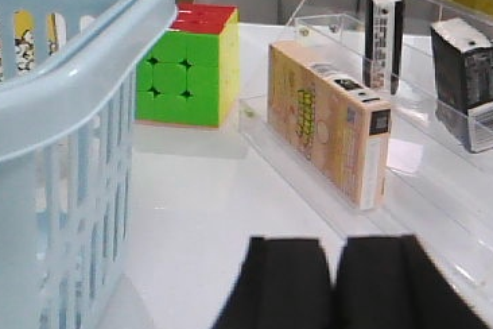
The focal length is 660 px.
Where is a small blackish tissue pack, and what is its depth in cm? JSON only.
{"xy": [466, 85], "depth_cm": 39.8}
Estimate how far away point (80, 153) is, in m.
0.28
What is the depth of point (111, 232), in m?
0.36
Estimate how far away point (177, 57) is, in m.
0.57
